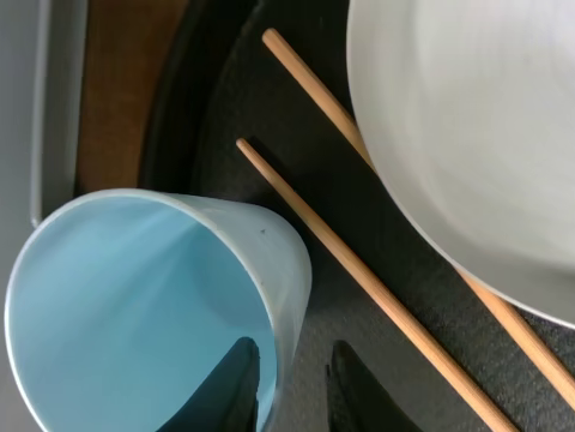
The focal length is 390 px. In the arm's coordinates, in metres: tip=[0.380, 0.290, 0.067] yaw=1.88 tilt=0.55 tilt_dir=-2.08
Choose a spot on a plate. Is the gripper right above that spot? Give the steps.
Plate: pixel (513, 91)
Spot straight below the gripper: (356, 294)
Gap right in the picture ≈ 0.055 m
Gap up in the picture ≈ 0.076 m
Picture right, in the arm's axes = (cos(yaw), sin(yaw)) = (cos(1.88), sin(1.88)) = (-0.304, 0.953)
Picture up, in the arm's axes = (-sin(yaw), cos(yaw)) = (-0.953, -0.304)
Move = gap right * picture right + gap up * picture up = 0.055 * (-0.304, 0.953) + 0.076 * (-0.953, -0.304) = (-0.089, 0.029) m
Goal = tip + move = (0.380, 0.290) + (-0.089, 0.029) = (0.291, 0.319) m
Length of the move = sqrt((-0.089)^2 + 0.029^2) = 0.094 m
Lined up (within 0.02 m)? 0.094 >= 0.02, so no
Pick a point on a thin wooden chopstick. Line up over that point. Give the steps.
Thin wooden chopstick: pixel (515, 325)
Spot straight below the gripper: (356, 294)
Gap right in the picture ≈ 0.057 m
Gap up in the picture ≈ -0.005 m
Picture right, in the arm's axes = (cos(yaw), sin(yaw)) = (cos(1.88), sin(1.88)) = (-0.304, 0.953)
Picture up, in the arm's axes = (-sin(yaw), cos(yaw)) = (-0.953, -0.304)
Move = gap right * picture right + gap up * picture up = 0.057 * (-0.304, 0.953) + (-0.005) * (-0.953, -0.304) = (-0.013, 0.056) m
Goal = tip + move = (0.380, 0.290) + (-0.013, 0.056) = (0.367, 0.346) m
Length of the move = sqrt((-0.013)^2 + 0.056^2) = 0.057 m
Lined up to begin with (within 0.02 m)? 0.057 >= 0.02, so no
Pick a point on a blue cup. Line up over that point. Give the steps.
Blue cup: pixel (156, 275)
Spot straight below the gripper: (356, 294)
Gap right in the picture ≈ -0.064 m
Gap up in the picture ≈ 0.010 m
Picture right, in the arm's axes = (cos(yaw), sin(yaw)) = (cos(1.88), sin(1.88)) = (-0.304, 0.953)
Picture up, in the arm's axes = (-sin(yaw), cos(yaw)) = (-0.953, -0.304)
Move = gap right * picture right + gap up * picture up = -0.064 * (-0.304, 0.953) + 0.010 * (-0.953, -0.304) = (0.010, -0.064) m
Goal = tip + move = (0.380, 0.290) + (0.010, -0.064) = (0.390, 0.226) m
Length of the move = sqrt(0.010^2 + (-0.064)^2) = 0.065 m
Lined up to begin with (within 0.02 m)? 0.065 >= 0.02, so no
